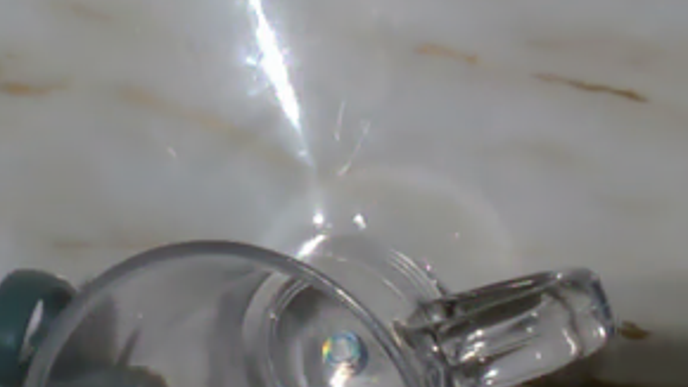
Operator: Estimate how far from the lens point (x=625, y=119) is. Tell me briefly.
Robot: About 397 millimeters from the camera.
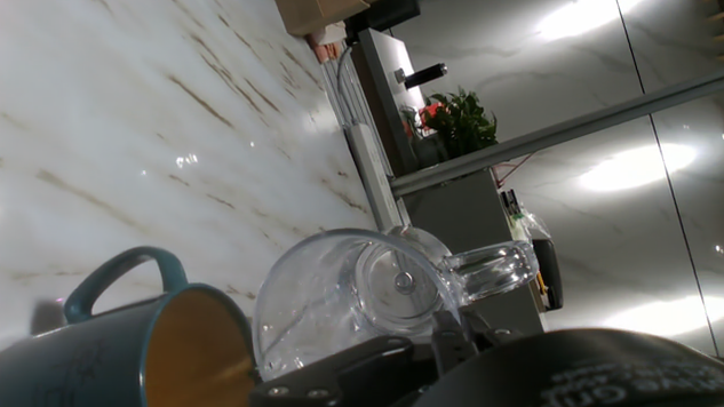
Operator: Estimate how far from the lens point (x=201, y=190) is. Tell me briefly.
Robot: About 442 millimeters from the camera.
